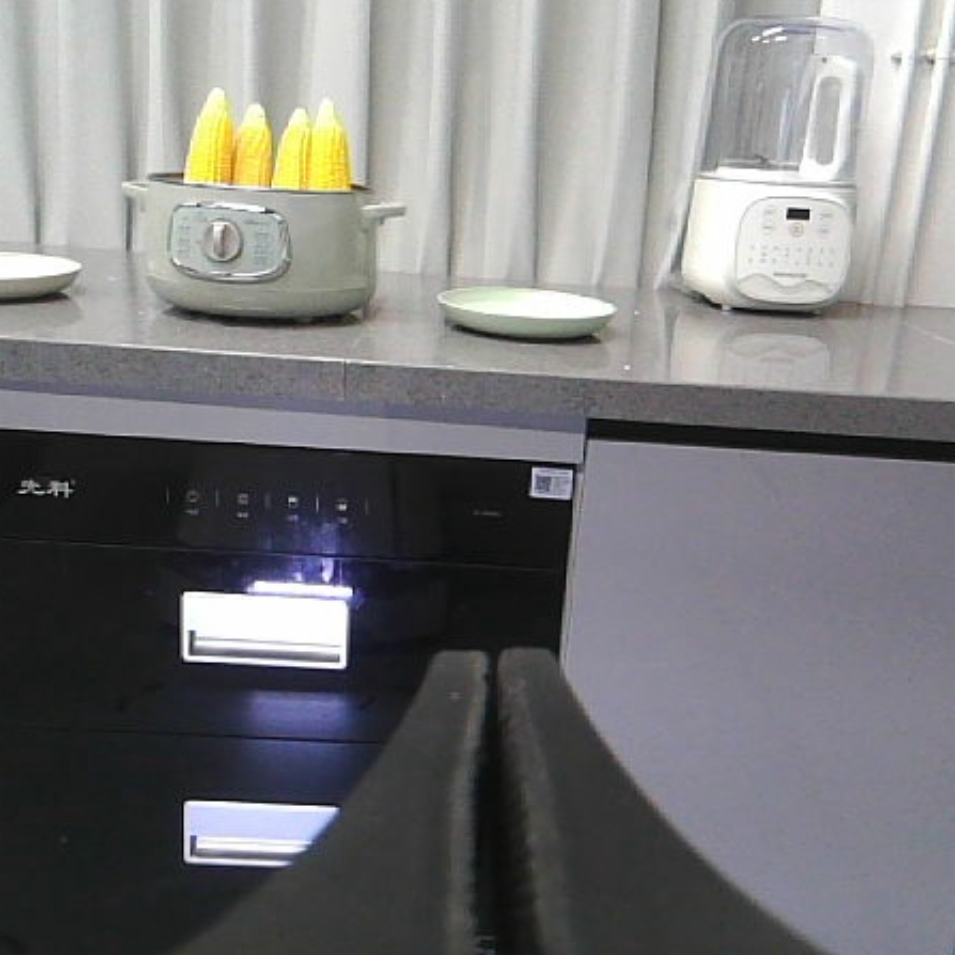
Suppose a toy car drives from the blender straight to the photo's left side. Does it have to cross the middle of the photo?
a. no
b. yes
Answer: b.
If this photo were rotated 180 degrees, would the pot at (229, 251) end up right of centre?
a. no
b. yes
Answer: b.
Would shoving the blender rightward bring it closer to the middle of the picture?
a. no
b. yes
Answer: a.
